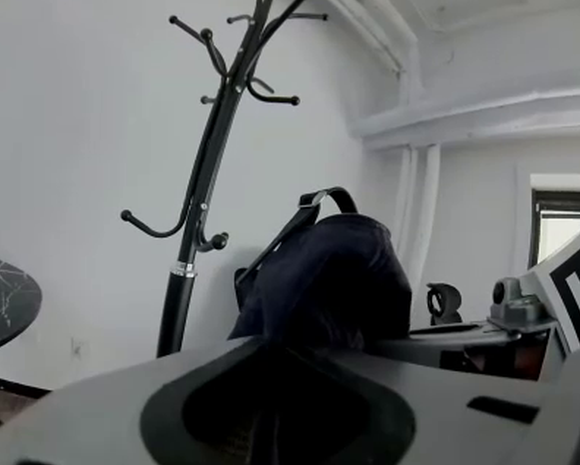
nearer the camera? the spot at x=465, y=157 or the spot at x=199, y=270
spot at x=199, y=270

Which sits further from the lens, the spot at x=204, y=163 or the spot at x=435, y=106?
spot at x=435, y=106

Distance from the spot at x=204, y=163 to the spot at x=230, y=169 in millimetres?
724

